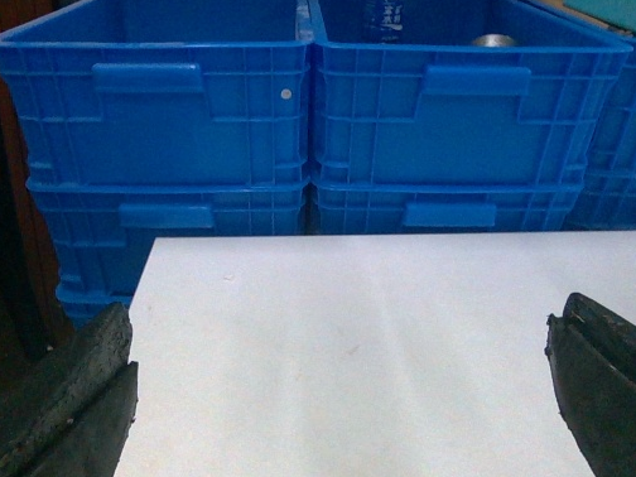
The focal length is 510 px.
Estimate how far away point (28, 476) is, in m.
0.073
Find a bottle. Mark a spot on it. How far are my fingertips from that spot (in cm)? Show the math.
Where the fingertips would meet: pixel (346, 321), depth ≈ 10.0 cm
Bottle: pixel (385, 4), depth ≈ 78.2 cm
Ahead = object depth - fingertip depth = 78.2 - 10.0 = 68.2 cm
Right of the fingertips ≈ 11.9 cm
Down from the fingertips ≈ -33.4 cm
Distance = √(ahead² + right² + down²) = √(68.2² + 11.9² + (-33.4)²) = 76.9 cm
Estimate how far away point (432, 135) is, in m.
0.546
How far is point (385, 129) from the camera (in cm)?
54.2
